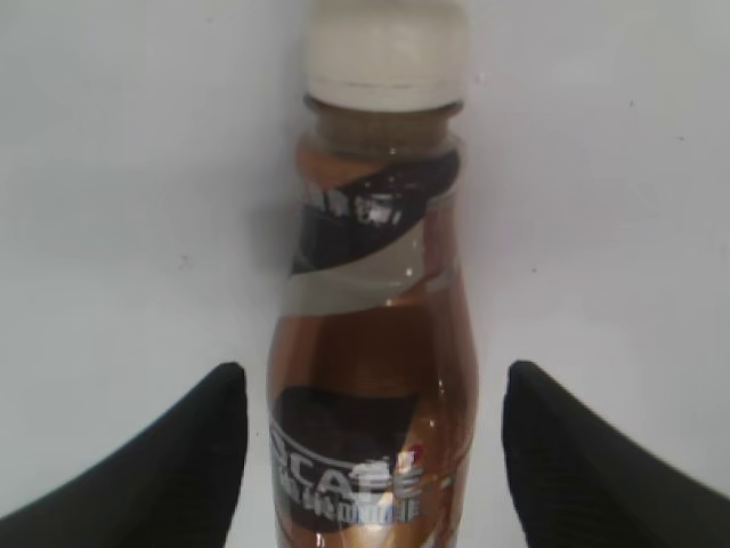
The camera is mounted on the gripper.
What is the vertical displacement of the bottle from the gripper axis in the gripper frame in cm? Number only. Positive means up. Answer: 0.4
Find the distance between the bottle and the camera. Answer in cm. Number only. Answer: 12.1
